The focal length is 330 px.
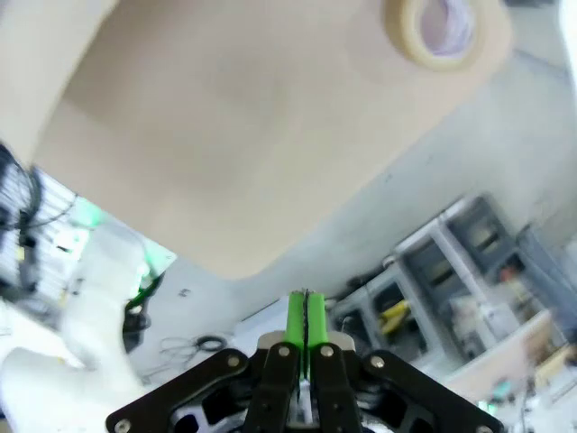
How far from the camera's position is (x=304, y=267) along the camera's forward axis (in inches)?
67.55

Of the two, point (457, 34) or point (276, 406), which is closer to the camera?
point (276, 406)

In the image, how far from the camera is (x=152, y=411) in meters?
0.074

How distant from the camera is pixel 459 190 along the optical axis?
5.200 ft

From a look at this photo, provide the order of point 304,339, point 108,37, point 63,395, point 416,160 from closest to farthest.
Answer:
point 304,339
point 108,37
point 63,395
point 416,160

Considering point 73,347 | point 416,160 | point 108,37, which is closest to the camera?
point 108,37

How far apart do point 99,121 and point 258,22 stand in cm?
21.6

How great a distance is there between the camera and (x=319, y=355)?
101 mm

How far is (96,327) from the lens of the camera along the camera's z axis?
431 mm

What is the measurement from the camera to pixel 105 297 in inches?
18.96

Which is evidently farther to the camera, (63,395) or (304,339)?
(63,395)

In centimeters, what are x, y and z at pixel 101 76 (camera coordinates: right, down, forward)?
(-21.2, -16.7, 30.0)

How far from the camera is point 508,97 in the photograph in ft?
4.255

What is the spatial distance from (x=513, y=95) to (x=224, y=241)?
63.91 inches

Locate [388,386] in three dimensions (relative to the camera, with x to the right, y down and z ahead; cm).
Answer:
(3.0, 5.0, 8.9)

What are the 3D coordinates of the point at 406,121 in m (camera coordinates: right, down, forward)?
(0.156, -0.138, 0.406)

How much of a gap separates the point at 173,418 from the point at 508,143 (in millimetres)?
1894

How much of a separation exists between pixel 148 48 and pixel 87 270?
0.399 metres

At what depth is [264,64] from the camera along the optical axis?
0.334 meters

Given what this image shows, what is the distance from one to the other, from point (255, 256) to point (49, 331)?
0.666m

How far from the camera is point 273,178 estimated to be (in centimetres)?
42.8

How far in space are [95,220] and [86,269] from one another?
0.369 feet

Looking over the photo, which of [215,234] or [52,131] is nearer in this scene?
[52,131]
